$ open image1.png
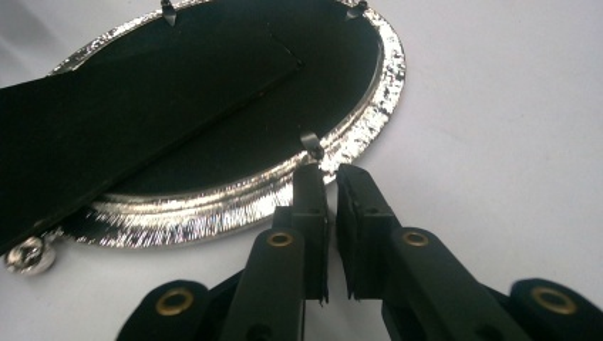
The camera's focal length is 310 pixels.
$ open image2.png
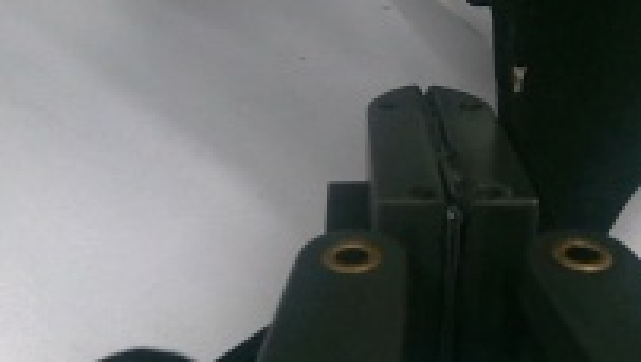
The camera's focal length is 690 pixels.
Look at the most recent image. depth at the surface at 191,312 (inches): 4.4
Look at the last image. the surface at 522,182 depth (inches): 3.0
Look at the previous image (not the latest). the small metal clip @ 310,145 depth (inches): 4.0
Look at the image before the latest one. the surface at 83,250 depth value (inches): 4.0
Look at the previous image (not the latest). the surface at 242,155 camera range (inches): 3.9
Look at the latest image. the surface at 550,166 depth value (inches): 3.4
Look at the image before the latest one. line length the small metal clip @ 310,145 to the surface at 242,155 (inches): 0.9
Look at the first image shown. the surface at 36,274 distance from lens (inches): 3.9
